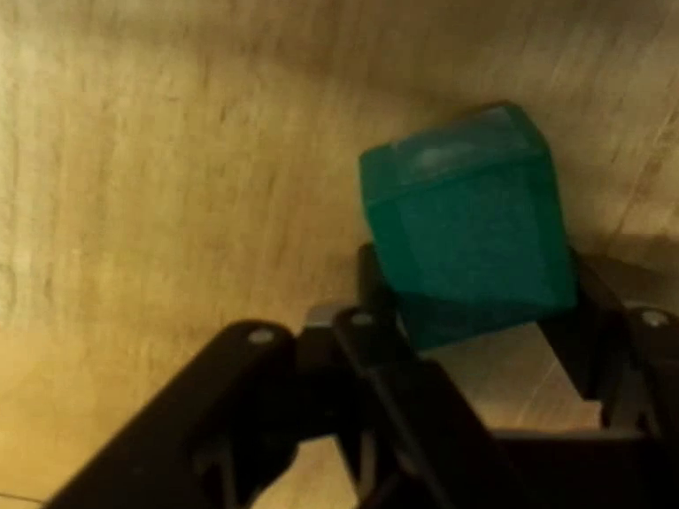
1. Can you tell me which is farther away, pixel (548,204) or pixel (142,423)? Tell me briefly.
Looks like pixel (548,204).
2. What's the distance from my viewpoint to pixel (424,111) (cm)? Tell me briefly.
16.6 cm from the camera.
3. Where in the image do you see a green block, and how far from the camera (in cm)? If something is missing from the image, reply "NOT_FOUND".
(473,233), 13.8 cm
